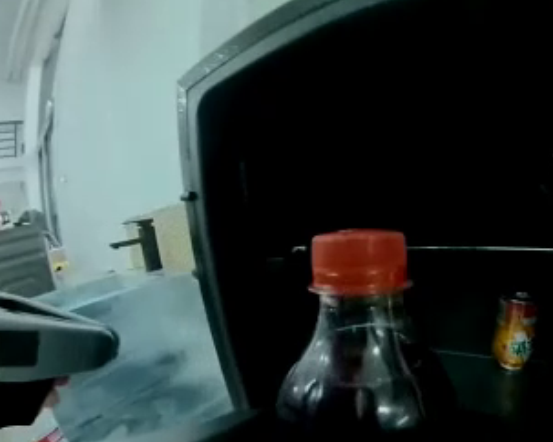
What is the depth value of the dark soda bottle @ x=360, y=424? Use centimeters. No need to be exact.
5 centimeters
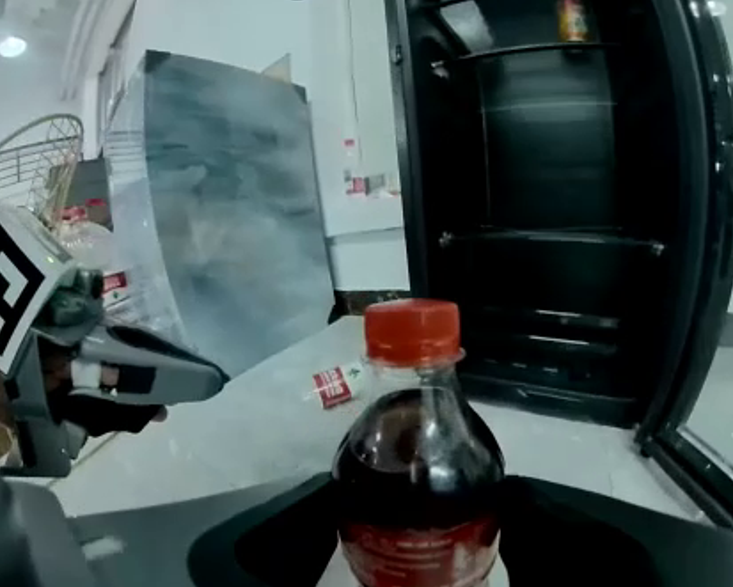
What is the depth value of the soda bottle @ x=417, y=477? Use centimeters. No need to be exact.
6 centimeters
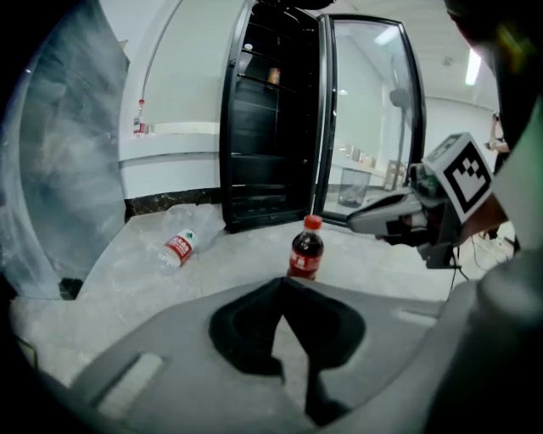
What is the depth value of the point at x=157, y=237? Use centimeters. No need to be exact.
35 centimeters
